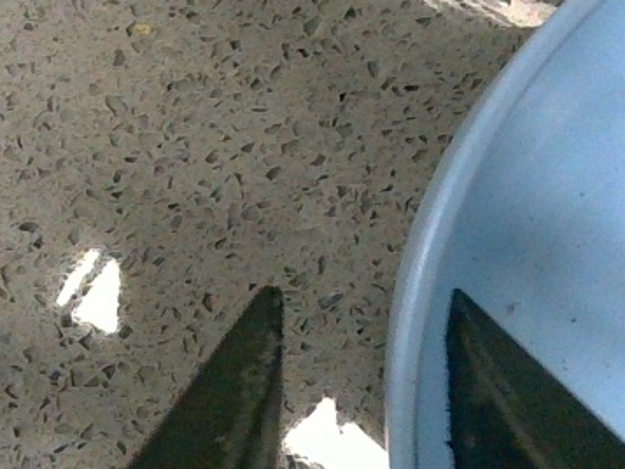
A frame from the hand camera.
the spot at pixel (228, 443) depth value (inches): 2.8
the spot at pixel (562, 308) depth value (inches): 5.3
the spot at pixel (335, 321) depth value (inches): 5.3
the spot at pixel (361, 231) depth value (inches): 5.2
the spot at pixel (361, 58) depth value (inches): 5.1
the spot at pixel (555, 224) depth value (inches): 5.2
